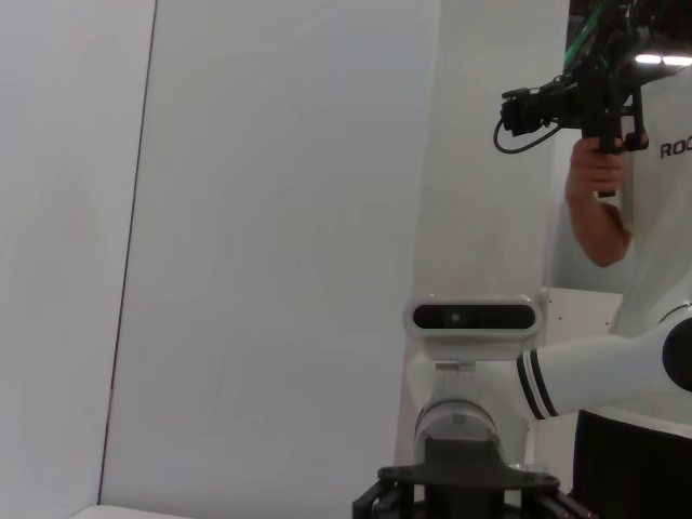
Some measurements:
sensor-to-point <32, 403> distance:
0.712 metres
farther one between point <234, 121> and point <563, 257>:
point <563, 257>
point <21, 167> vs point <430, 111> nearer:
point <21, 167>
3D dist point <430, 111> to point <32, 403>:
0.599 metres
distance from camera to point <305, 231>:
0.882 metres
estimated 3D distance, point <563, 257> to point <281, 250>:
1.458 metres
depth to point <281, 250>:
0.882 metres
